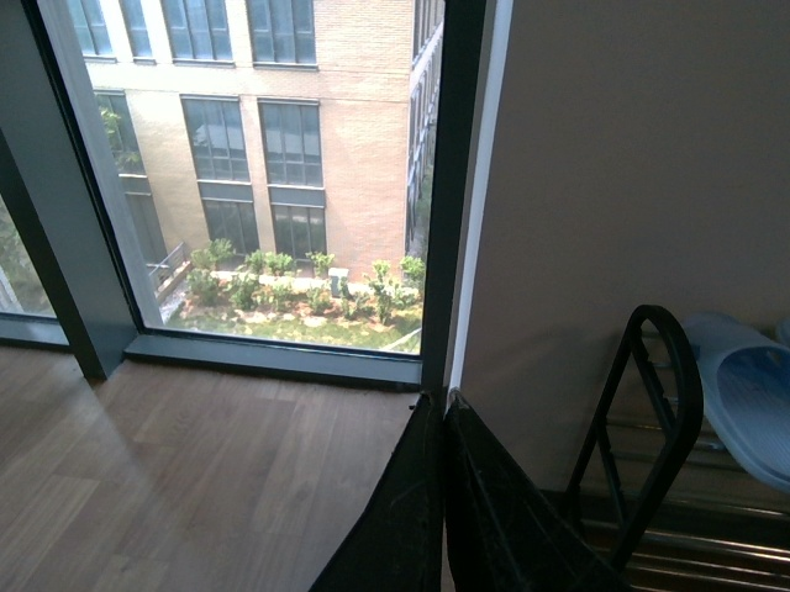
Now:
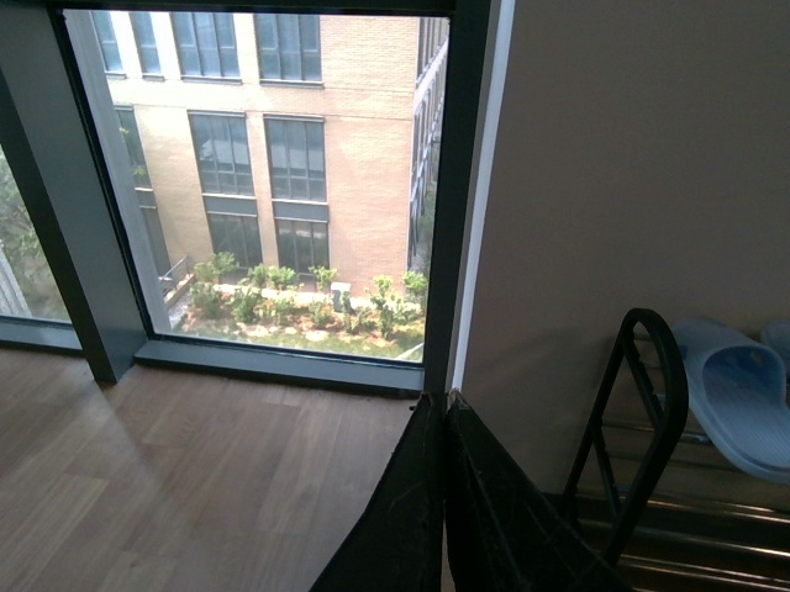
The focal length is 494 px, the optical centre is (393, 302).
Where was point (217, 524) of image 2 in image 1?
[211, 525]
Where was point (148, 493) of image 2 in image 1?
[140, 494]
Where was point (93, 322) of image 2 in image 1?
[79, 318]
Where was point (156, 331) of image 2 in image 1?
[146, 325]
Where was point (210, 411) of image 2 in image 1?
[203, 407]
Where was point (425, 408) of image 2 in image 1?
on the gripper
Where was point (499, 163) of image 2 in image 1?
[502, 152]
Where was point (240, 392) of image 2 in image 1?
[233, 388]
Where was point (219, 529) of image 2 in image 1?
[213, 530]
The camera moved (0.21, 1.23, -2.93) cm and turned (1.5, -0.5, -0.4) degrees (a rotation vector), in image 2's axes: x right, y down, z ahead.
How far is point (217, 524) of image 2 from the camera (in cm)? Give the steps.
In image 1: (211, 525)
Lens distortion: small
Corrected for the turn = (211, 525) rotated by (-1.5, 0.5, 0.4) degrees = (212, 539)
Disparity in y = 539 - 524 = 15 px
Pixels from centre = 539 - 302 = 237 px
Depth = (focal length * move down - pixels from centre * move ahead) / disparity = (494 * 1.23 - 237 * (-2.93)) / 15 = (607.62 - (-694.41)) / 15 = 1302.03 / 15 = 86.8 cm
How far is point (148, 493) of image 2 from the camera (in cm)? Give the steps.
In image 1: (140, 494)
Lens distortion: small
Corrected for the turn = (140, 494) rotated by (-1.5, 0.5, 0.4) degrees = (141, 506)
Disparity in y = 506 - 493 = 13 px
Pixels from centre = 506 - 302 = 204 px
Depth = (focal length * move down - pixels from centre * move ahead) / disparity = (494 * 1.23 - 204 * (-2.93)) / 13 = (607.62 - (-597.72)) / 13 = 1205.34 / 13 = 92.7 cm
